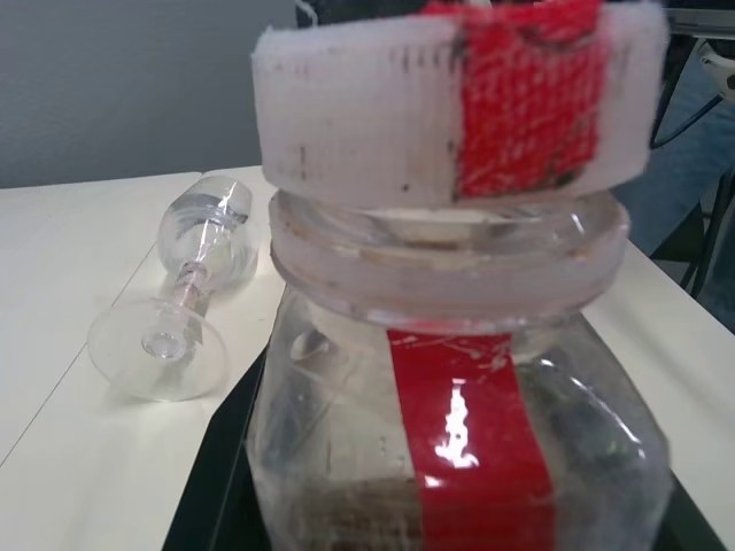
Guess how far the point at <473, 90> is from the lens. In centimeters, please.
8.7 centimeters
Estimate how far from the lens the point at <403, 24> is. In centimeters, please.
8.9 centimeters
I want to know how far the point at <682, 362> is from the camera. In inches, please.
9.8 inches
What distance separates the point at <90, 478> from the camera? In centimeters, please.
21.7 centimeters
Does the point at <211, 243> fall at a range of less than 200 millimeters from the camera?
no
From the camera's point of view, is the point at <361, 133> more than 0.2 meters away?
no
